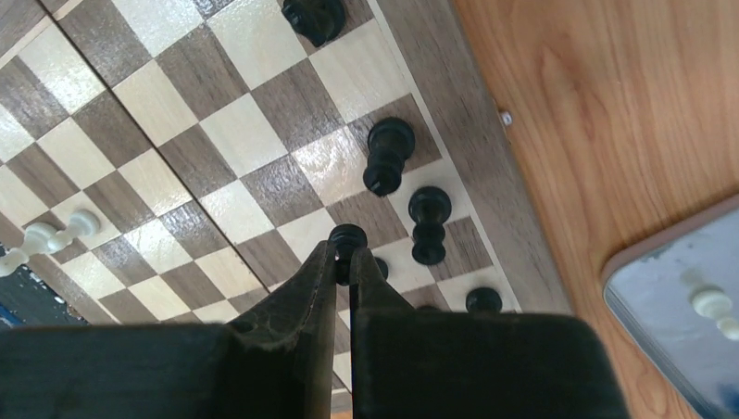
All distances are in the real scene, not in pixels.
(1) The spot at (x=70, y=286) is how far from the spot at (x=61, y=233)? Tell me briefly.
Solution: Looks like 0.068 m.
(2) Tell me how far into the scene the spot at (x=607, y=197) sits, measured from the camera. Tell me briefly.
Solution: Estimated at 0.192 m.
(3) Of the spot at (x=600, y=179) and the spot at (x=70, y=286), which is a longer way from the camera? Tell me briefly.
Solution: Farther: the spot at (x=70, y=286)
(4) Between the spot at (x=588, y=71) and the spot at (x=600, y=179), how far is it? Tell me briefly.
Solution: ~0.052 m
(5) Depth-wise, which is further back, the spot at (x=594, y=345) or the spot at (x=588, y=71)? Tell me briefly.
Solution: It's the spot at (x=588, y=71).
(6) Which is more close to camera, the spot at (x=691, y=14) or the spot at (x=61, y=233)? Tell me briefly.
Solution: Going with the spot at (x=691, y=14).
